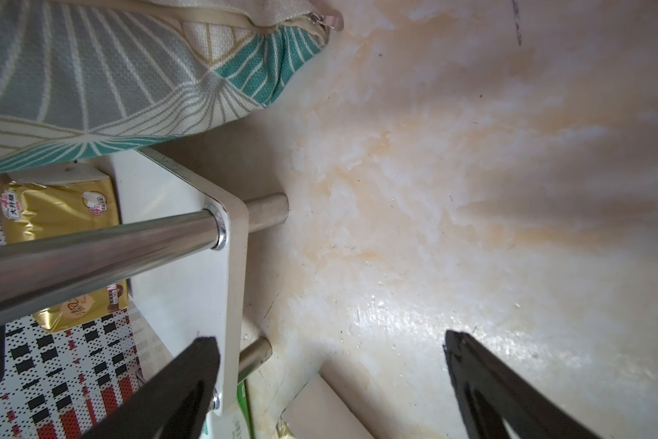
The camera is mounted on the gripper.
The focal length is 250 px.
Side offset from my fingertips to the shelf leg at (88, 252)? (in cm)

About 12.0 cm left.

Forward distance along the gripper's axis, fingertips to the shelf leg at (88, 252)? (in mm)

37 mm.

